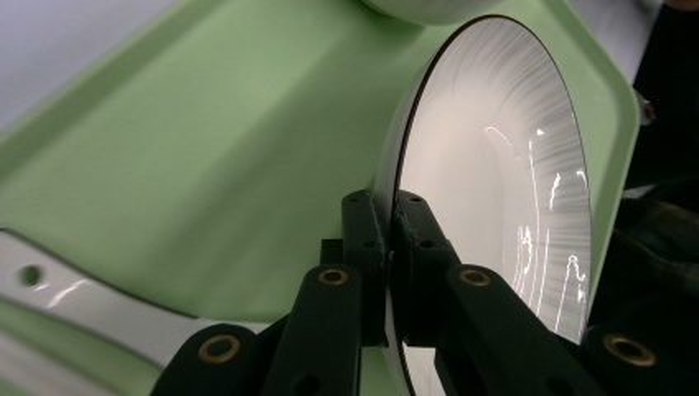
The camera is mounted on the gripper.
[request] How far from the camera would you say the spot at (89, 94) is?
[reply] Around 13.0 cm
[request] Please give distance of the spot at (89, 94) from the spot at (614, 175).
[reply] Around 32.2 cm
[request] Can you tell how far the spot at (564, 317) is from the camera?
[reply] Around 19.4 cm
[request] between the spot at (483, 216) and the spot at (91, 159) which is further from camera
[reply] The spot at (483, 216)
